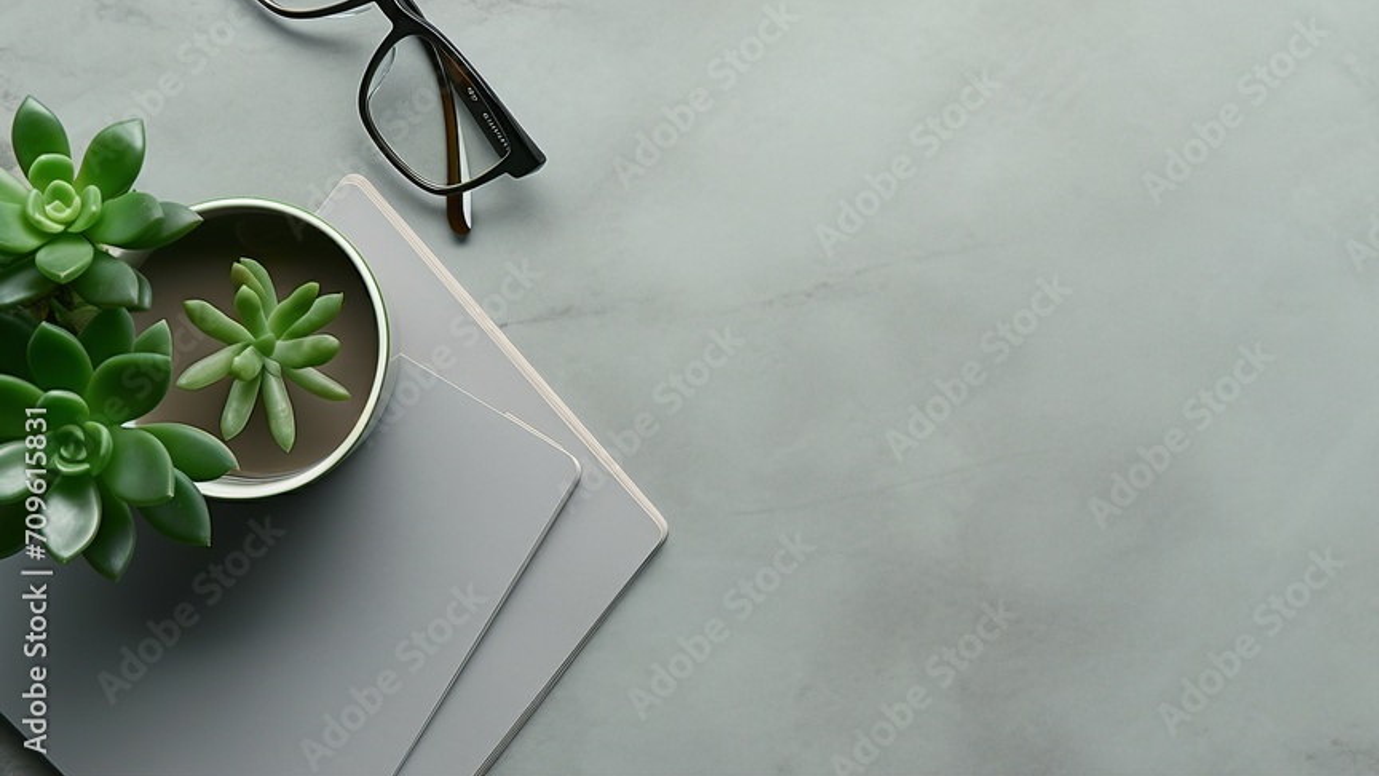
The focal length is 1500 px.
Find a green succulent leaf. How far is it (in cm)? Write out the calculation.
Pixel: (193, 451)
Edge pixels: (146, 423), (233, 470)
Size in the image = √((233 − 146)² + (470 − 423)²) = 99 px
Physical size ≈ 2.9 cm
Depth = focal length × physical size ÷ size in the image = 1500 × 2.9 ÷ 99 = 43.9 cm
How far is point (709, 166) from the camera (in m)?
0.59
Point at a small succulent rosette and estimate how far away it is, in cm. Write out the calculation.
Pixel: (267, 350)
Edge pixels: (265, 269), (278, 446)
Size in the image = √((278 − 265)² + (446 − 269)²) = 177 px
Physical size ≈ 5.5 cm
Depth = focal length × physical size ÷ size in the image = 1500 × 5.5 ÷ 177 = 46.6 cm
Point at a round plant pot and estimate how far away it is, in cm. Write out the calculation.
Pixel: (288, 269)
Edge pixels: (233, 198), (313, 479)
Size in the image = √((313 − 233)² + (479 − 198)²) = 292 px
Physical size ≈ 9.5 cm
Depth = focal length × physical size ÷ size in the image = 1500 × 9.5 ÷ 292 = 48.8 cm
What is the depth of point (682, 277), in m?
0.59
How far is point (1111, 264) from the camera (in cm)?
59.7
